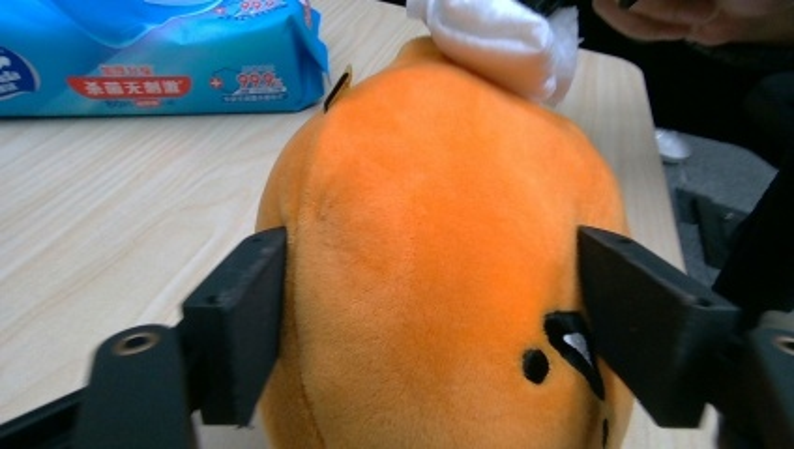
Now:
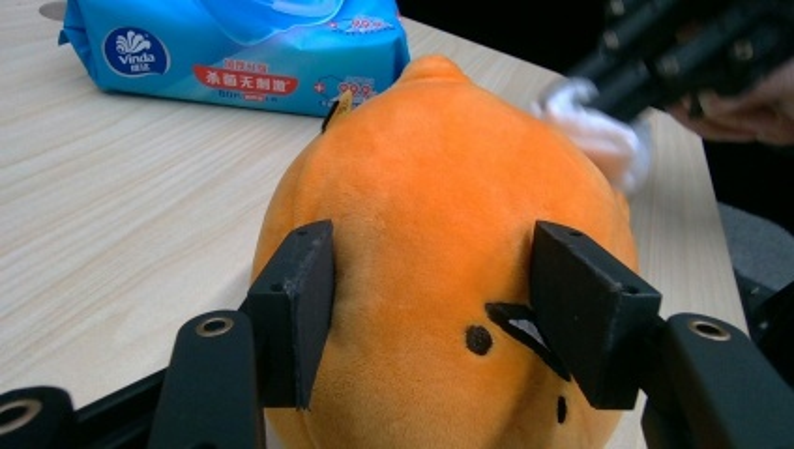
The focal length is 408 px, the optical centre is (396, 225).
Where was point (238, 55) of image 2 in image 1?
[114, 59]
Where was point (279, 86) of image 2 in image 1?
[172, 88]
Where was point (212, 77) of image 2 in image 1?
[93, 88]
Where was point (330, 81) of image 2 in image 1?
[226, 74]
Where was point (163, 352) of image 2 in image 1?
hidden
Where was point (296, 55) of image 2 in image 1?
[180, 51]
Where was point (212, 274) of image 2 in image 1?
[103, 308]
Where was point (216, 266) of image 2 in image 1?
[108, 299]
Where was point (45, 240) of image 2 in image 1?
out of view
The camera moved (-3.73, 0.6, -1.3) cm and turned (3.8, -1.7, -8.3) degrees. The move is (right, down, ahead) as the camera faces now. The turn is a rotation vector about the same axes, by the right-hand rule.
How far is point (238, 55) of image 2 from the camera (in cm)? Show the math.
In image 1: (114, 59)
Lens distortion: small
With the camera's turn undone = (114, 59) rotated by (-3.8, 1.7, 8.3) degrees = (162, 56)
Disparity in x = 162 - 238 = -76 px
Pixels from centre = 162 - 396 = -234 px
Depth = (focal length * move right - pixels from centre * move ahead) / disparity = (408 * (-3.73) - (-234) * (-1.3)) / (-76) = (-1521.84 - 304.2) / (-76) = -1826.04 / (-76) = 24.0 cm
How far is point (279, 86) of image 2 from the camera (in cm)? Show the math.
In image 1: (172, 88)
Lens distortion: small
With the camera's turn undone = (172, 88) rotated by (-3.8, 1.7, 8.3) degrees = (211, 91)
Disparity in x = 211 - 279 = -68 px
Pixels from centre = 211 - 396 = -185 px
Depth = (focal length * move right - pixels from centre * move ahead) / disparity = (408 * (-3.73) - (-185) * (-1.3)) / (-68) = (-1521.84 - 240.5) / (-68) = -1762.34 / (-68) = 25.9 cm
